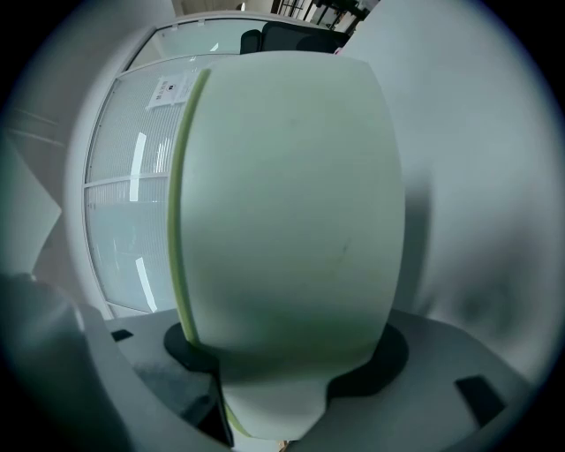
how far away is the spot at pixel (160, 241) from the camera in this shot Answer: 662 millimeters
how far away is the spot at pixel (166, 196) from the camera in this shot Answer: 633 millimeters
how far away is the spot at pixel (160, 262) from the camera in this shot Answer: 678 millimeters
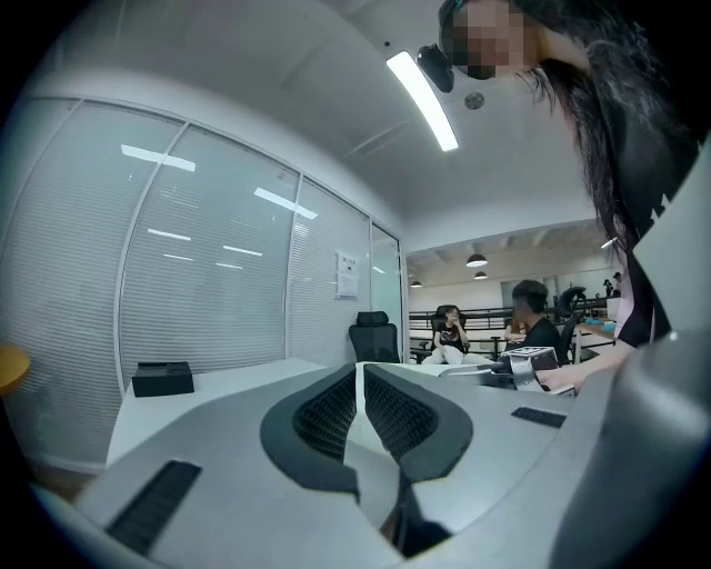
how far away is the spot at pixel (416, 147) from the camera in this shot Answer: 2022 millimeters
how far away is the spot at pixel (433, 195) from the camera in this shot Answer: 2489 millimeters
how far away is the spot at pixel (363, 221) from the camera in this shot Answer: 2026 millimeters
